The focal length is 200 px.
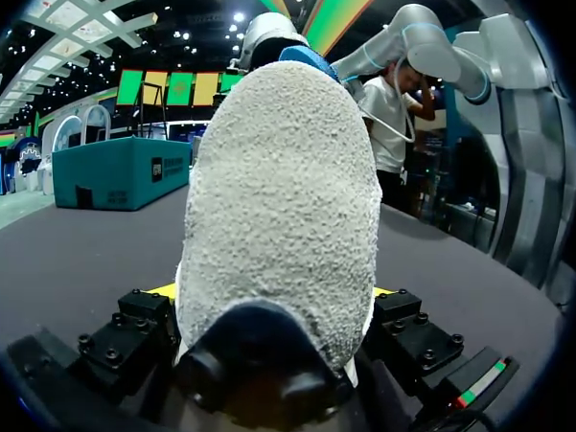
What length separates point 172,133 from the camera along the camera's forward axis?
4162mm

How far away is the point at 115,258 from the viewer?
0.503 feet

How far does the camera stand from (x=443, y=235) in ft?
1.06

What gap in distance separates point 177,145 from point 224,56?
19.354ft

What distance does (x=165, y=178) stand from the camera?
43.4 cm

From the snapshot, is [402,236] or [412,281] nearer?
[412,281]

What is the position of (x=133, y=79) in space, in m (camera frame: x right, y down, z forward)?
(-4.163, -3.705, 3.350)

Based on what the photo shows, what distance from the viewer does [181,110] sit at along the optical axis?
434.3cm

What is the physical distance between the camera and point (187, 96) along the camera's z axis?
4.32 m

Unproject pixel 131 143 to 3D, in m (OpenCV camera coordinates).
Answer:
(-0.280, -0.130, 0.268)

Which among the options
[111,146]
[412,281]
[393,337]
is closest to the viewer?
[393,337]

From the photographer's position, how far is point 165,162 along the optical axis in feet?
1.39

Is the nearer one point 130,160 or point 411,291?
point 411,291

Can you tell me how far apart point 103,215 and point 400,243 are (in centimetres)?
51.1

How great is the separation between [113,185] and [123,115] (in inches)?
216.69

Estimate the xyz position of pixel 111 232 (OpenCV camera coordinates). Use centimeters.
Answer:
(-24.7, 2.5, 20.5)

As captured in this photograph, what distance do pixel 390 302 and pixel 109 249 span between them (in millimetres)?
264

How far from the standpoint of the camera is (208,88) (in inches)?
174.56

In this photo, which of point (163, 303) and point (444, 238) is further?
point (444, 238)

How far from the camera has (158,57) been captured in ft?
11.35

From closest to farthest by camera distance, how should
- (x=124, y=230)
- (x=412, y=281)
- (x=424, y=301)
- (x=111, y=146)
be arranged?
(x=424, y=301) < (x=412, y=281) < (x=124, y=230) < (x=111, y=146)

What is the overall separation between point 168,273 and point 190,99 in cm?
585.8

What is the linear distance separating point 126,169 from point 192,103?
218.08 inches
